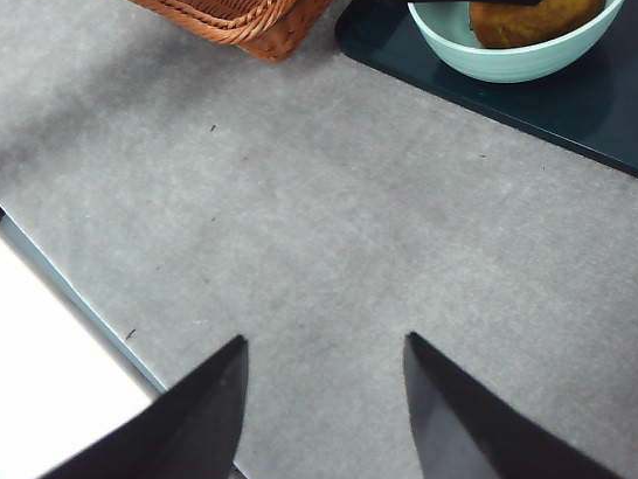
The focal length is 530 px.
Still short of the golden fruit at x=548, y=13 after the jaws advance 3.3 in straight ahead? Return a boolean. true
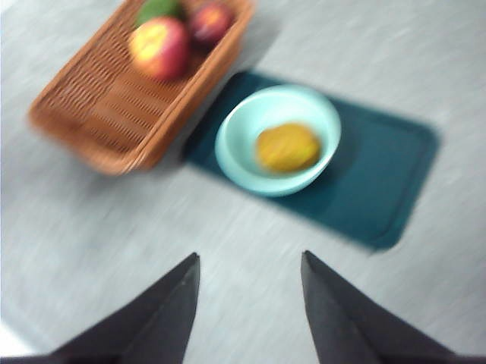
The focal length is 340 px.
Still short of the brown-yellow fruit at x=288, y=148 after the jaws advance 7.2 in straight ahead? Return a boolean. true
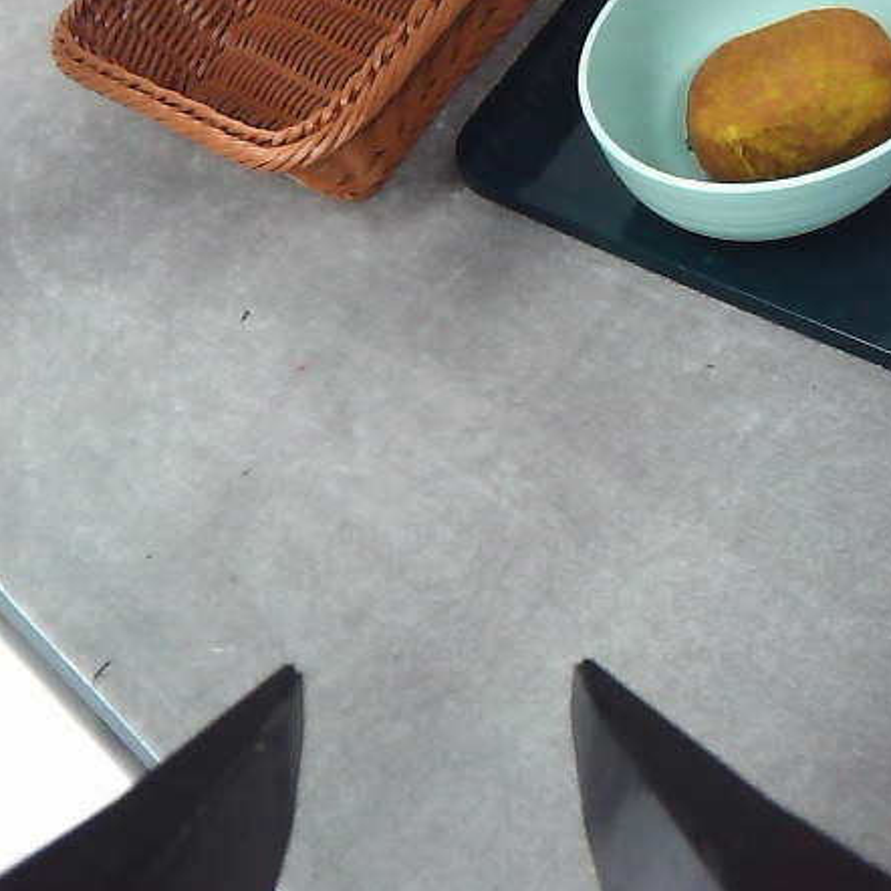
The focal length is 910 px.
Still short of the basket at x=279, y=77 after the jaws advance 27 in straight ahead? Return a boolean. false
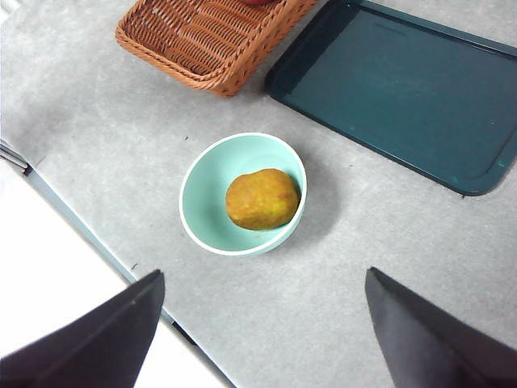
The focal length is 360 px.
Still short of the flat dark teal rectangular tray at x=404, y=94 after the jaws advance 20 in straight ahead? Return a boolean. false
